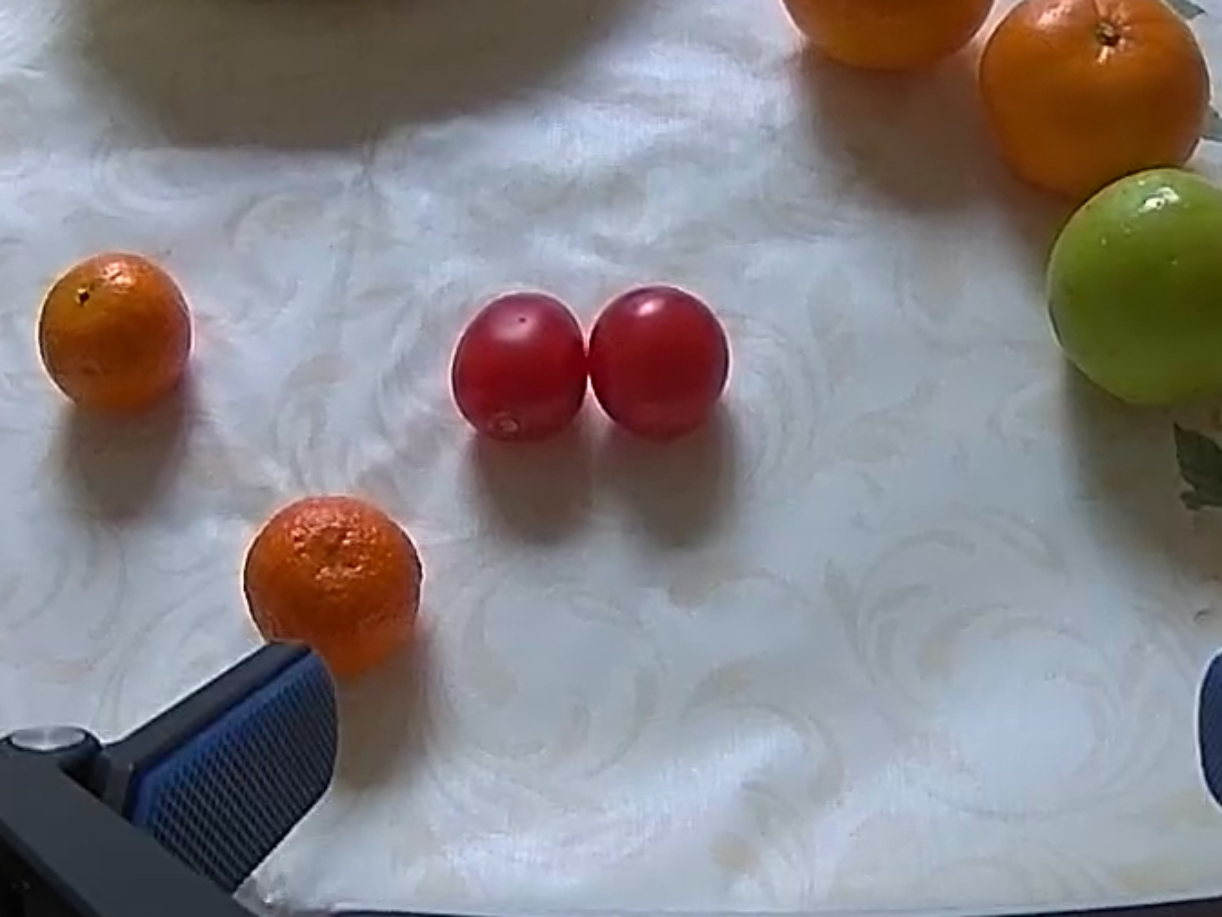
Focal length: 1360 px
Thinking about their actual sizes, which is smaller, the green apple located at (1159, 288) or the red tomato located at (653, 344)?
The red tomato.

Given that the green apple located at (1159, 288) won't move, must the red tomato located at (653, 344) go left or right to reach it?
Right.

